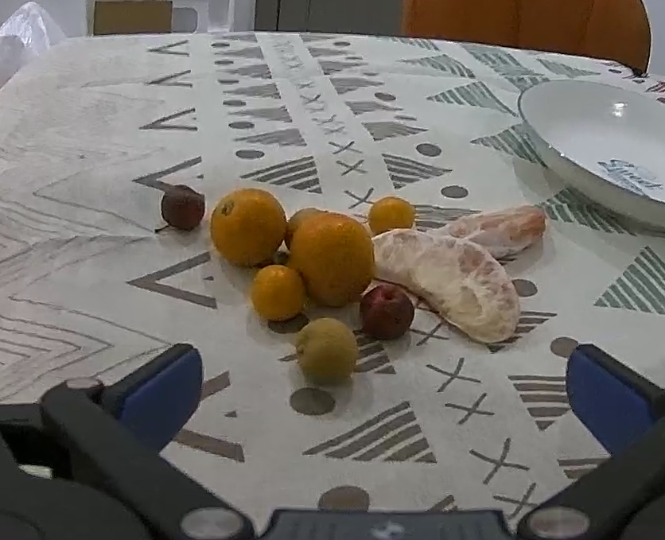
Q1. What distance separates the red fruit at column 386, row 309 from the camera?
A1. 10.2 in

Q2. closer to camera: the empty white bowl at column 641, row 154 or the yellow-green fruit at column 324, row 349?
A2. the yellow-green fruit

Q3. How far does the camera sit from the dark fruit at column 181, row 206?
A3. 12.1 in

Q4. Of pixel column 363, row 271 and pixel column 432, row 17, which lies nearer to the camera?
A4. pixel column 363, row 271

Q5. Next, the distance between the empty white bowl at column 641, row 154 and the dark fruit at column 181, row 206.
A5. 14.2 in

